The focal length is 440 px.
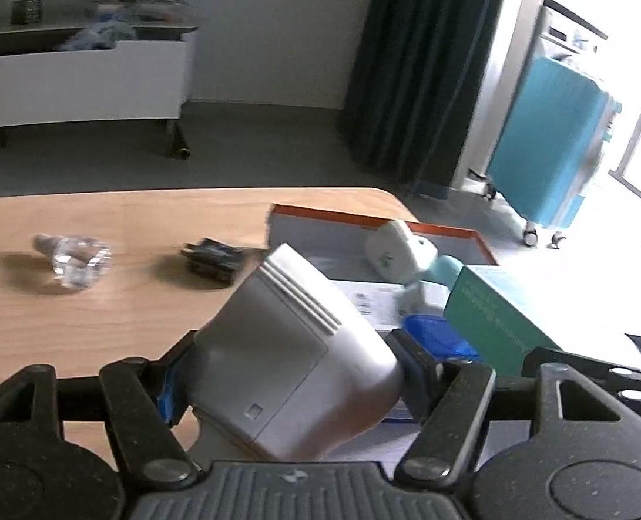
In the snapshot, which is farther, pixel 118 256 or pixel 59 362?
pixel 118 256

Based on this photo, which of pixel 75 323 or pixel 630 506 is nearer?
pixel 630 506

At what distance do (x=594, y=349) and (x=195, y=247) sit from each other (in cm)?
31.9

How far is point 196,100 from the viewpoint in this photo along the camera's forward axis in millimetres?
1534

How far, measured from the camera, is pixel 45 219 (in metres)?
0.38

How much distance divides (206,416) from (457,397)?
70 mm

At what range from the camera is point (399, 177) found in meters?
1.41

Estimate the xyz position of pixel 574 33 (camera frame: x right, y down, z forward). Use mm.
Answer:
(1036, -895, 1391)

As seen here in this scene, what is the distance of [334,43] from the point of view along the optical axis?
154.6 cm

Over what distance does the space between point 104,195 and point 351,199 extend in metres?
0.29

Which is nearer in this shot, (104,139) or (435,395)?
(435,395)

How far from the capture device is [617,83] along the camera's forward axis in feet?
6.54

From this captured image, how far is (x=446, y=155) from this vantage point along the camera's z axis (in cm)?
133.2

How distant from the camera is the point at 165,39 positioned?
1059 millimetres

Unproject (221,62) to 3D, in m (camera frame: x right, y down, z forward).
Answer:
(-0.355, -0.718, 1.468)

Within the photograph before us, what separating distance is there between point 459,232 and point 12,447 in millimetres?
439

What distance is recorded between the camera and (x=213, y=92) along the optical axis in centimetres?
154.5

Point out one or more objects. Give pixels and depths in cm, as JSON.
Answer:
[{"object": "wooden table", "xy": [7, 309], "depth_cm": 28.7}]
